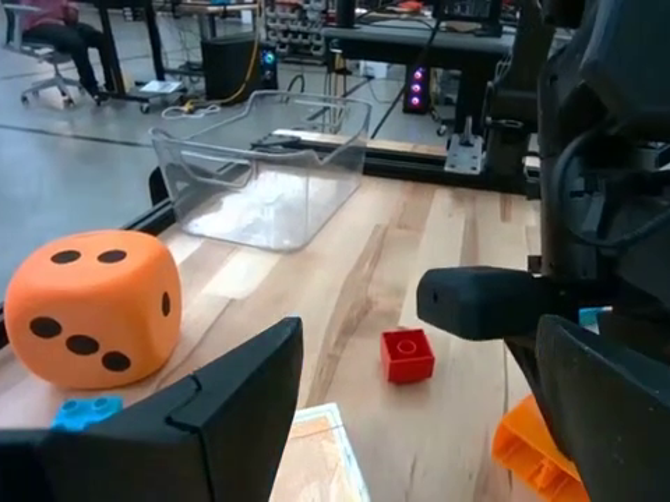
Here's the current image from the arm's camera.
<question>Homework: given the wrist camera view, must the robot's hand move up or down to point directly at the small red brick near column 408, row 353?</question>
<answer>down</answer>
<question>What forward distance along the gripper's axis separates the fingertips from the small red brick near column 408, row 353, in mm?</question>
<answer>173</answer>
